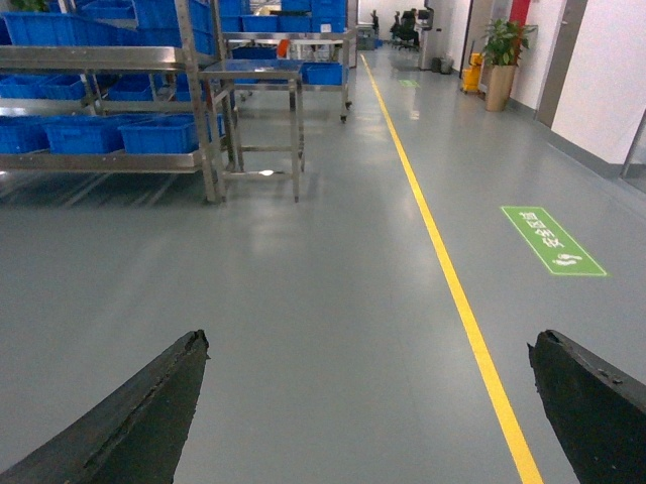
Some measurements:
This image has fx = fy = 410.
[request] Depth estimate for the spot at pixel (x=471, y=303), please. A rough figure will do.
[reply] That's 1.71 m.
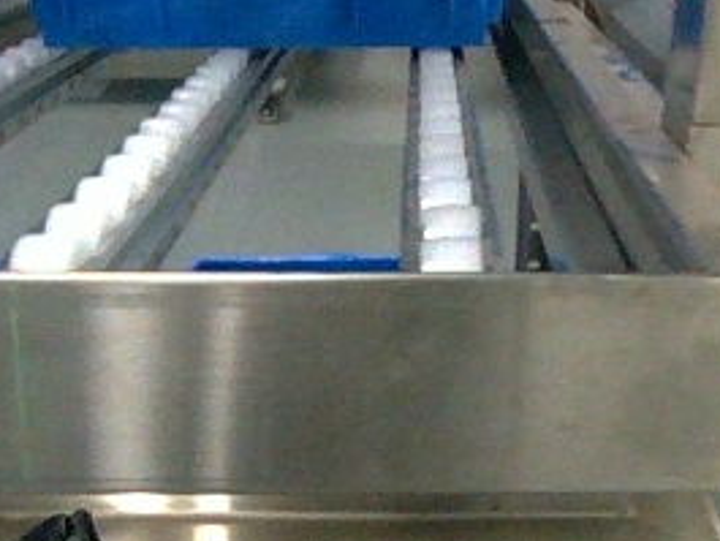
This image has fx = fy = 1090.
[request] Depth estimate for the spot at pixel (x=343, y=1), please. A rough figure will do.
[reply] That's 0.74 m.
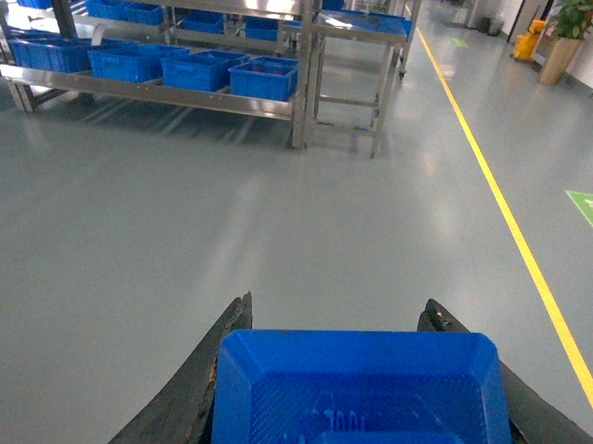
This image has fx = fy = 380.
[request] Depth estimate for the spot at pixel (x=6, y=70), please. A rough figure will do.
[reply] That's 2.31 m.
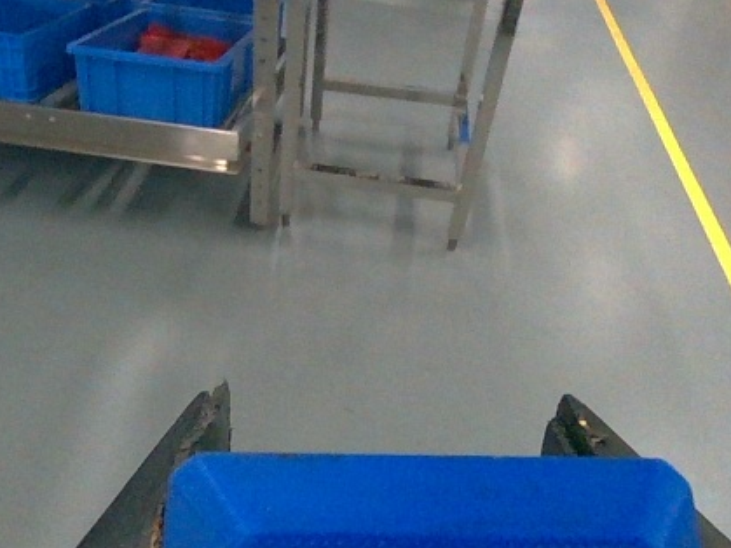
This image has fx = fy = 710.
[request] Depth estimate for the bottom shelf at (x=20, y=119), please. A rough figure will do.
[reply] That's 1.59 m.
